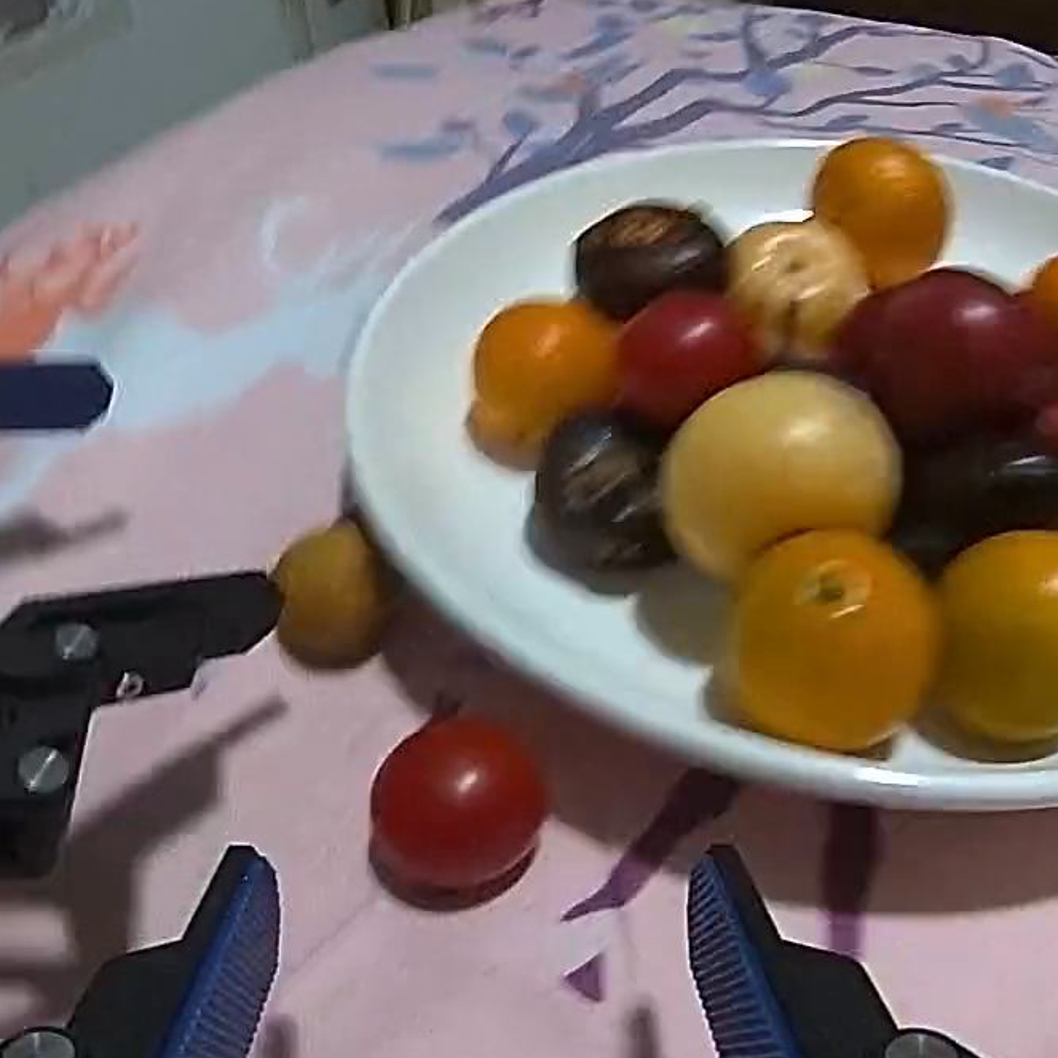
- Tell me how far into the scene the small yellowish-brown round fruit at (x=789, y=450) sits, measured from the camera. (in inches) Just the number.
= 6.4
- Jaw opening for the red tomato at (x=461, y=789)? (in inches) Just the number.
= 1.2
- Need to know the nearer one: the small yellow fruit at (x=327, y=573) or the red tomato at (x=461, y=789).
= red tomato
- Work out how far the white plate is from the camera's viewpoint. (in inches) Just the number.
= 10.0
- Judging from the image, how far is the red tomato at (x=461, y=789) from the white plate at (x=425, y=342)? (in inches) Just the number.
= 5.4
